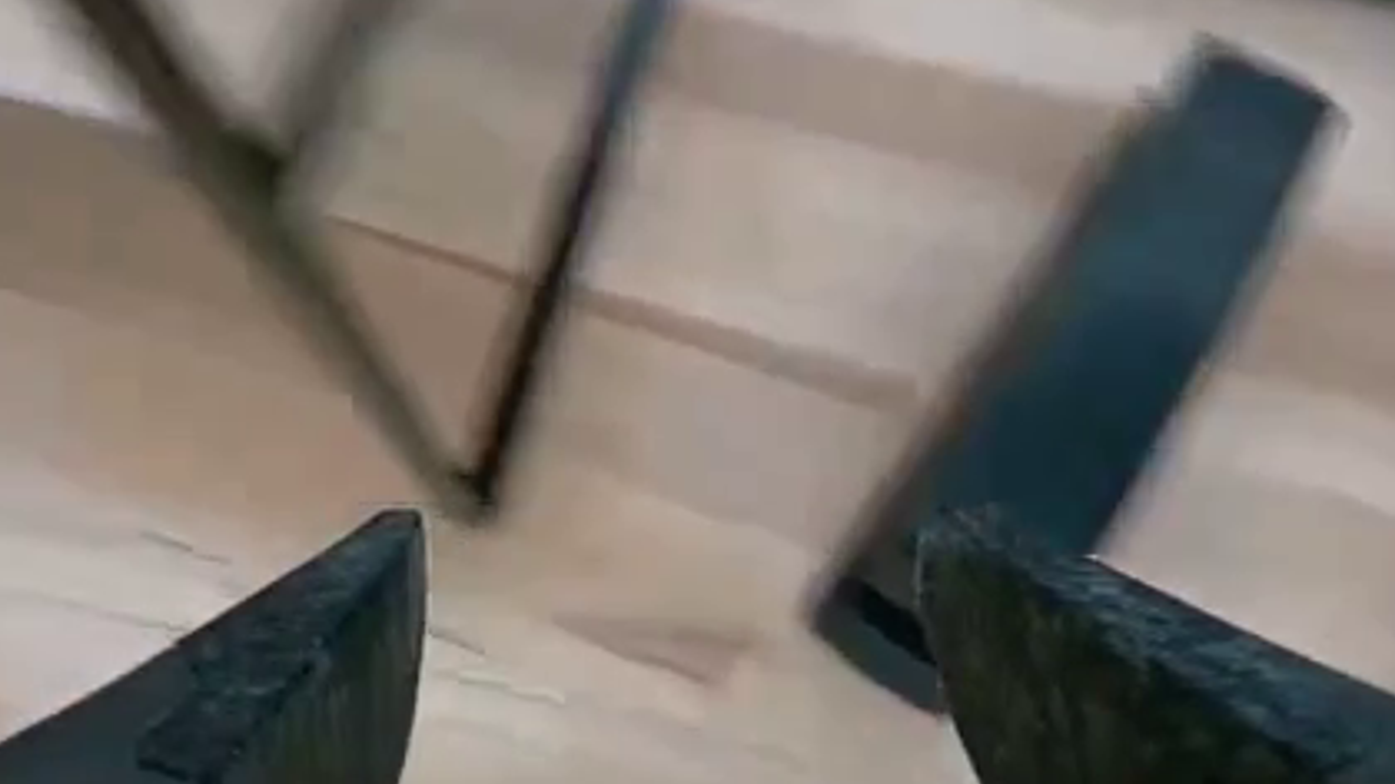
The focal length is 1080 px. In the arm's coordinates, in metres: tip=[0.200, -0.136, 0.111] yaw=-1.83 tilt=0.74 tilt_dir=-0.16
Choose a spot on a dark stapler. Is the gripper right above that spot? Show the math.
Dark stapler: pixel (1094, 357)
Going straight down, the gripper lands at: (679, 668)
Error right in the picture ≈ 0.076 m
Error up in the picture ≈ 0.049 m
Picture right, in the arm's axes = (cos(yaw), sin(yaw)) = (cos(-1.83), sin(-1.83)) = (-0.256, -0.967)
Picture up, in the arm's axes = (-sin(yaw), cos(yaw)) = (0.967, -0.256)
Move = error right * picture right + error up * picture up = 0.076 * (-0.256, -0.967) + 0.049 * (0.967, -0.256) = (0.028, -0.086) m
Target = tip + move = (0.200, -0.136) + (0.028, -0.086) = (0.228, -0.222) m
Distance to move = sqrt(0.028^2 + (-0.086)^2) = 0.090 m
Lined up (within 0.02 m)? 0.090 >= 0.02, so no
